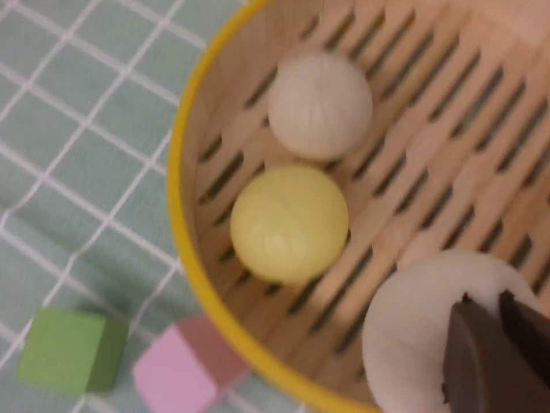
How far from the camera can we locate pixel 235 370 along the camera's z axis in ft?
0.79

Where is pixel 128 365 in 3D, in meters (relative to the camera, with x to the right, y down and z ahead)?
(-0.076, 0.082, 0.267)

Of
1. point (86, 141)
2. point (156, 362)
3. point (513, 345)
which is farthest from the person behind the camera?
point (86, 141)

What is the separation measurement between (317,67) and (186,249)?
0.356 ft

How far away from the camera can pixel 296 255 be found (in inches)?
8.97

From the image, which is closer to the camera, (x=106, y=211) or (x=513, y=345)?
(x=513, y=345)

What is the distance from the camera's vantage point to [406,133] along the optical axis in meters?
0.27

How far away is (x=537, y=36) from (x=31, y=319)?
1.016 feet

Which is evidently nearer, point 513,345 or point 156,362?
point 513,345

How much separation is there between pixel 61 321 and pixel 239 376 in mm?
92

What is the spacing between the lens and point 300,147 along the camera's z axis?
0.825ft

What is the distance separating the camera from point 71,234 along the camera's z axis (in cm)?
29.1

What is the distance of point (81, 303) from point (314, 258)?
0.13 metres

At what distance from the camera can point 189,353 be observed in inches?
9.02

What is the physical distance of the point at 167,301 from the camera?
275 millimetres

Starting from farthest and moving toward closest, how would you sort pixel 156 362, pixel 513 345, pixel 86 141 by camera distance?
pixel 86 141 > pixel 156 362 > pixel 513 345

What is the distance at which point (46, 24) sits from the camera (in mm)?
339

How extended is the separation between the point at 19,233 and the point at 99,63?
11.5cm

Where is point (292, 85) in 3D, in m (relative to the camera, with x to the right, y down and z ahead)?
(0.008, -0.059, 0.253)

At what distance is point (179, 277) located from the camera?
0.28 metres

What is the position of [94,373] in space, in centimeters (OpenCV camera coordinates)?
(-8.6, 8.0, 24.7)

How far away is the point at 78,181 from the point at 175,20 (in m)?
0.12
